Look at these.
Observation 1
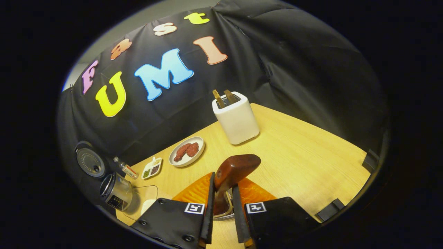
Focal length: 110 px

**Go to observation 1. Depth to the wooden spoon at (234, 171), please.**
8.1 centimeters.

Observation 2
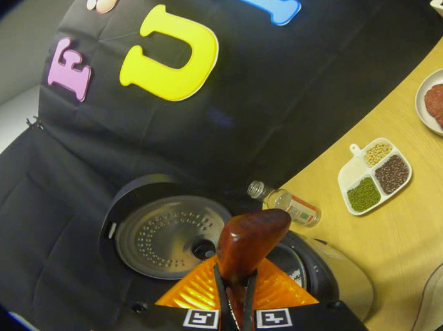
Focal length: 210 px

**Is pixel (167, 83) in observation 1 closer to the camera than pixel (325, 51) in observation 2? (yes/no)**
No.

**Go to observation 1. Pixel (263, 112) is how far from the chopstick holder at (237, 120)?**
28.5 centimeters.

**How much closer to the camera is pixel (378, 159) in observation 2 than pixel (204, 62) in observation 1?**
32.3 centimeters.

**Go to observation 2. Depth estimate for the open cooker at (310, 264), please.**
19.4 centimeters.

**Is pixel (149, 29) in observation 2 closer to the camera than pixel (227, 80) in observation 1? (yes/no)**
Yes.

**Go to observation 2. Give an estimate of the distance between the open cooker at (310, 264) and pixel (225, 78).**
57.4 centimeters.

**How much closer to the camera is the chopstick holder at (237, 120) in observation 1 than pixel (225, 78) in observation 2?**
20.8 centimeters.

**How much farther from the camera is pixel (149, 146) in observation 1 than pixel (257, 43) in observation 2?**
24.5 centimeters.

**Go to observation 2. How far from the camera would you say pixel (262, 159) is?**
71.0 centimeters.

